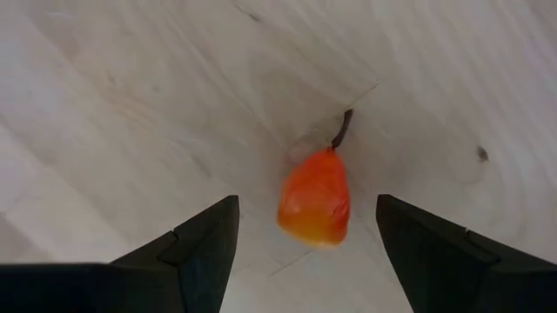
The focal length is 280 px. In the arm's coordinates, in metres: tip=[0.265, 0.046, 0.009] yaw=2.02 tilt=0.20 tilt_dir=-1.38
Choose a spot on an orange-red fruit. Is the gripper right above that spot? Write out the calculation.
Orange-red fruit: at (314, 209)
Spot straight below the gripper: (307, 205)
Error right in the picture ≈ 0.004 m
Error up in the picture ≈ 0.005 m
Picture right, in the arm's axes = (cos(yaw), sin(yaw)) = (cos(2.02), sin(2.02)) = (-0.434, 0.901)
Picture up, in the arm's axes = (-sin(yaw), cos(yaw)) = (-0.901, -0.434)
Move = error right × picture right + error up × picture up = 0.004 × (-0.434, 0.901) + 0.005 × (-0.901, -0.434) = (-0.006, 0.001) m
Target = tip + move = (0.265, 0.046) + (-0.006, 0.001) = (0.259, 0.047) m
Distance to move = √((-0.006)² + 0.001²) = 0.006 m
Lined up (within 0.02 m)? 0.006 < 0.02, so yes
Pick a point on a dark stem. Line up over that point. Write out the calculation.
Dark stem: at (337, 140)
Spot straight below the gripper: (307, 205)
Error right in the picture ≈ 0.009 m
Error up in the picture ≈ 0.024 m
Picture right, in the arm's axes = (cos(yaw), sin(yaw)) = (cos(2.02), sin(2.02)) = (-0.434, 0.901)
Picture up, in the arm's axes = (-sin(yaw), cos(yaw)) = (-0.901, -0.434)
Move = error right × picture right + error up × picture up = 0.009 × (-0.434, 0.901) + 0.024 × (-0.901, -0.434) = (-0.026, -0.002) m
Target = tip + move = (0.265, 0.046) + (-0.026, -0.002) = (0.239, 0.044) m
Distance to move = √((-0.026)² + (-0.002)²) = 0.026 m
Lined up to begin with (within 0.02 m)? 0.026 ≥ 0.02, so no
